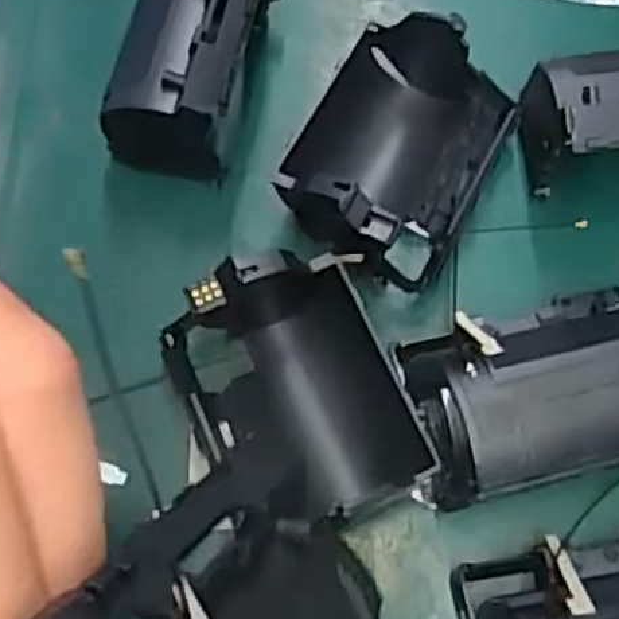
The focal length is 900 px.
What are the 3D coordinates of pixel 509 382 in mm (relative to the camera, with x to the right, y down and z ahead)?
(49, 18, 219)

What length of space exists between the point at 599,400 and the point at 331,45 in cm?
15.5

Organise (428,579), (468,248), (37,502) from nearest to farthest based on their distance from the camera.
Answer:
(37,502) < (428,579) < (468,248)

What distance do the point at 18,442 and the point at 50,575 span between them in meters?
0.02

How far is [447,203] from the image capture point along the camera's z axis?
272 millimetres

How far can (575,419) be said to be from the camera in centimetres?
21.6

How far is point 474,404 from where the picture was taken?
219mm

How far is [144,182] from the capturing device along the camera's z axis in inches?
11.29

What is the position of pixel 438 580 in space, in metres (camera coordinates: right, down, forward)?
(0.034, 0.070, 0.241)

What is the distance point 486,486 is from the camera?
0.22 meters

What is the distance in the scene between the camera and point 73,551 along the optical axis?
12.4cm

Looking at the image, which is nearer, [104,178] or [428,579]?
[428,579]

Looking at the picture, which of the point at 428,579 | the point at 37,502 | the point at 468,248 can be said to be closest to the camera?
the point at 37,502

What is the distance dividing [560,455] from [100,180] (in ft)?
0.54

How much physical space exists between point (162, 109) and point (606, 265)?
0.465 feet

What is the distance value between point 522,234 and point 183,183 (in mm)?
108

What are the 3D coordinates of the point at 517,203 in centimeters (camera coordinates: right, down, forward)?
(6.5, -3.3, 27.6)

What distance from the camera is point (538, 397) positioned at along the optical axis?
217mm

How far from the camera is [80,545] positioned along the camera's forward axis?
12.5 cm

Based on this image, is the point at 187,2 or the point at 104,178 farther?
the point at 104,178

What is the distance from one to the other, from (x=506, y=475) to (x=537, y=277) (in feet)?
0.27

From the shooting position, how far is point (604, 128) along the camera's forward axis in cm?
23.6
